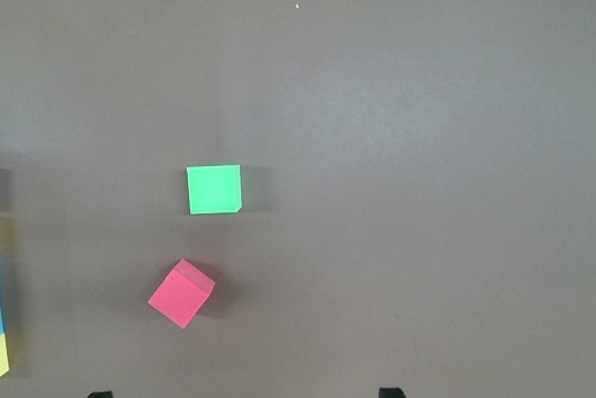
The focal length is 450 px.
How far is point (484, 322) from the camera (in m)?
0.650
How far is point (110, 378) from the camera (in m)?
0.679
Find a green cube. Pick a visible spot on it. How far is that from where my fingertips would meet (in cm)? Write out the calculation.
Where the fingertips would meet: pixel (247, 397), depth ≈ 16.4 cm
Green cube: pixel (213, 186), depth ≈ 56.8 cm
Ahead = object depth − fingertip depth = 56.8 − 16.4 = 40.4 cm
Right of the fingertips ≈ -7.0 cm
Down from the fingertips ≈ -12.2 cm
Distance = √(ahead² + right² + down²) = √(40.4² + (-7.0)² + (-12.2)²) = 42.8 cm
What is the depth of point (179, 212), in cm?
63.3
